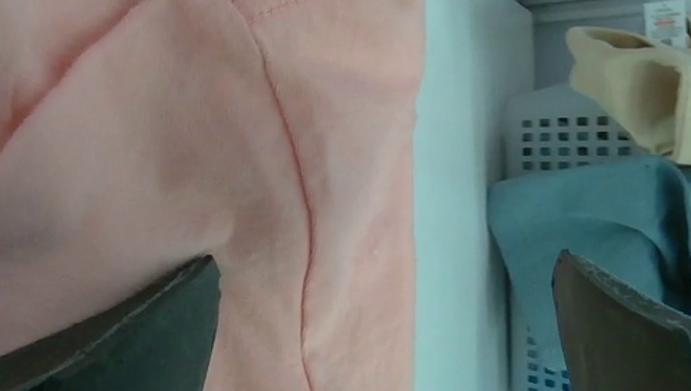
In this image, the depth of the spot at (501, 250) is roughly 41cm.
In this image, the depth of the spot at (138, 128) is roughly 13cm.
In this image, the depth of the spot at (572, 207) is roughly 38cm.
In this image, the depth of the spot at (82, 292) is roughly 12cm.
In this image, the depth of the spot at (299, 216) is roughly 16cm.
